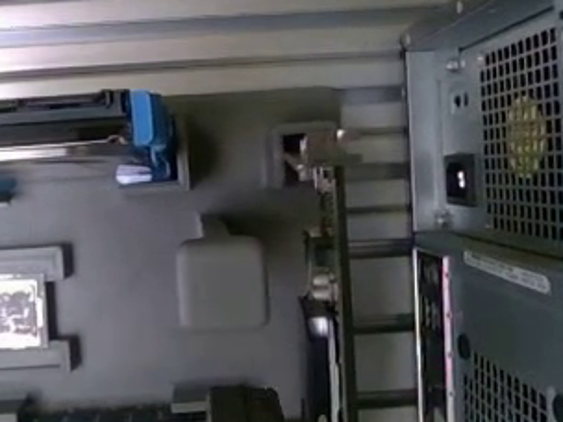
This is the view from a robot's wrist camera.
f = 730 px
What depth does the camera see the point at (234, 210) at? From where the picture was taken, the point at (234, 210) is about 37.0 centimetres away.
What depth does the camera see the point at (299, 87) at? From where the picture was taken, the point at (299, 87) is about 37.3 centimetres away.
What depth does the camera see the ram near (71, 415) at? From where the picture was taken, the ram near (71, 415) is about 36.2 centimetres away.
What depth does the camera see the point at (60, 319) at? From where the picture was taken, the point at (60, 319) is about 36.2 centimetres away.
